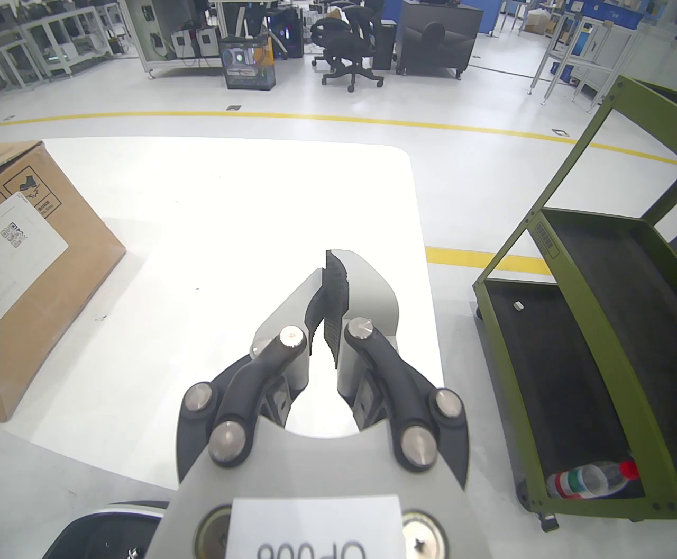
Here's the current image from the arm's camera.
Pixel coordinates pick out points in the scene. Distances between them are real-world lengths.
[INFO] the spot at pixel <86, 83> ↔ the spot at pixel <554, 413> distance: 17ft
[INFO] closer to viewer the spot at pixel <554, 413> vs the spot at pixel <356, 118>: The spot at pixel <554, 413>
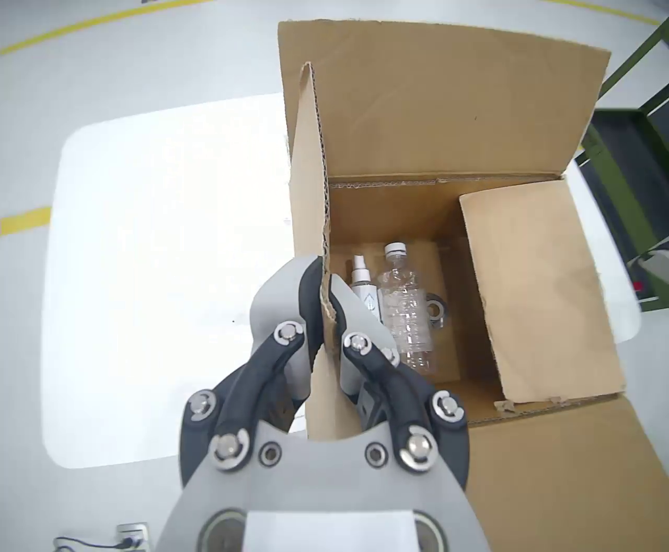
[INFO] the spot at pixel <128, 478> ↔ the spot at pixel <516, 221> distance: 2ft
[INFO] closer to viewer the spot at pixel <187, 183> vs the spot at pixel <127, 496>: The spot at pixel <127, 496>
